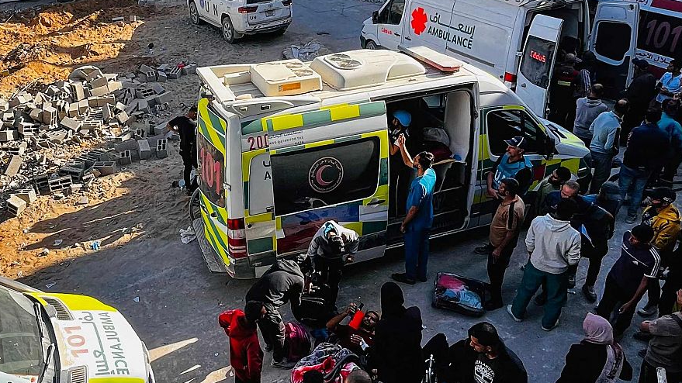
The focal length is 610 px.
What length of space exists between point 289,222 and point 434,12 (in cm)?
771

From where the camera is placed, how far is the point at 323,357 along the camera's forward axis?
5.12m

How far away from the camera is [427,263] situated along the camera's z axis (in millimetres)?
7993

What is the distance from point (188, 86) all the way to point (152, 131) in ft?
10.1

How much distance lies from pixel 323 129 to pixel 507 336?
303 cm

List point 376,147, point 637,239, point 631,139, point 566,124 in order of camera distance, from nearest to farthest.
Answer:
point 637,239 → point 376,147 → point 631,139 → point 566,124

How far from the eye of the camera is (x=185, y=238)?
8.48m

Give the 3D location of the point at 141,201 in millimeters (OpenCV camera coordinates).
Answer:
(-3205, 175, 9593)

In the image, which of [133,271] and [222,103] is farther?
[133,271]

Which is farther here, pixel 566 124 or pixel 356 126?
pixel 566 124

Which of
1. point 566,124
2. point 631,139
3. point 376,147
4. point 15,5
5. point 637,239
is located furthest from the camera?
point 15,5

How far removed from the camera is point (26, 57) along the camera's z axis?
613 inches

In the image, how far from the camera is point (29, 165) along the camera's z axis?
10683 mm

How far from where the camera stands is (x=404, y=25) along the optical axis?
13.8m

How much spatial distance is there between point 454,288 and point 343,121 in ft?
7.54

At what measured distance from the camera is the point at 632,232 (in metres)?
6.10

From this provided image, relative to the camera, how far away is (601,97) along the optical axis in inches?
491

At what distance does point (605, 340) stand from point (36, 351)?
4.28m

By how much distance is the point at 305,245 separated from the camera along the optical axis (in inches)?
278

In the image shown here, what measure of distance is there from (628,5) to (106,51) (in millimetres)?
13024

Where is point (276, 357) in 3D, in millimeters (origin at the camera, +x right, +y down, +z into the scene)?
(-649, 1658, 5925)

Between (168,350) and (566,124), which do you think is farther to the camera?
(566,124)

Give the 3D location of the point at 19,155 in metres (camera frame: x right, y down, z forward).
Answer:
(-5.88, -0.65, 10.85)
